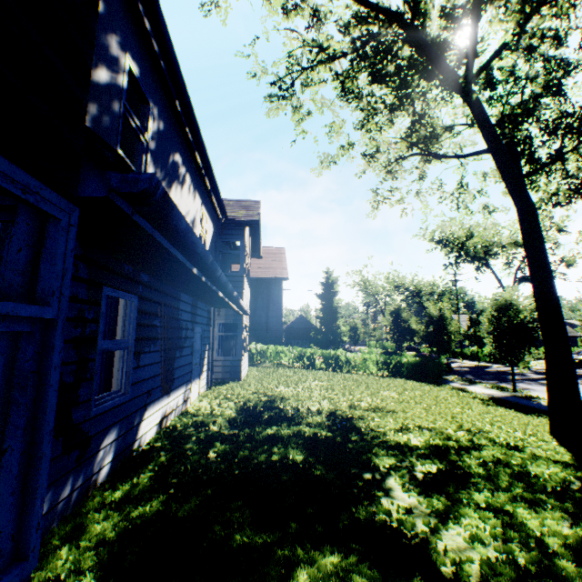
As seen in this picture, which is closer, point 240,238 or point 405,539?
point 405,539

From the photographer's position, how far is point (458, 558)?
2758mm

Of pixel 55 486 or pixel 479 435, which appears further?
pixel 479 435

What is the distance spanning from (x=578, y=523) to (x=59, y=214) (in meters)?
5.94

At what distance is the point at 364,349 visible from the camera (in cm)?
3575

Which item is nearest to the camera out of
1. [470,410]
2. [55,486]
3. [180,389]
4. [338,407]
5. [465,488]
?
[55,486]

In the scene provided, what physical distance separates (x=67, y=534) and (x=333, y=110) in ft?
65.2

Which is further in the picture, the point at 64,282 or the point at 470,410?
the point at 470,410

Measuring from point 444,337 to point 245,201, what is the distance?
66.5ft

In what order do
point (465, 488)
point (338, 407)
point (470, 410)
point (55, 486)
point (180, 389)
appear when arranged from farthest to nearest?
point (470, 410) → point (338, 407) → point (180, 389) → point (465, 488) → point (55, 486)

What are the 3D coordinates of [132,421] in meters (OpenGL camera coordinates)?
(-2.53, -2.08, -4.64)

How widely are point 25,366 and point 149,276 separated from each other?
4.27 metres

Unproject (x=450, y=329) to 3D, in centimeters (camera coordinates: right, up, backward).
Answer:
(1339, -324, -2442)

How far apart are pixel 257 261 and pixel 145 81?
23198 millimetres

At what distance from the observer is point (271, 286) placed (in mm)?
25594

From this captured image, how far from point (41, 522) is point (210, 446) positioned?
161 inches

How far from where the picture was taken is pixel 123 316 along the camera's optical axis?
468 cm

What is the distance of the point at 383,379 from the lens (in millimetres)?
18562

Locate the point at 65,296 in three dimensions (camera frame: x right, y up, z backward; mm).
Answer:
(-1066, -28, -1373)

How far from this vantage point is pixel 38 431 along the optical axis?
1.26 metres

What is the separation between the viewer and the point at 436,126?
1609cm

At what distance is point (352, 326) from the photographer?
50.5 m

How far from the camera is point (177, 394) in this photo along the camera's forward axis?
7.02m
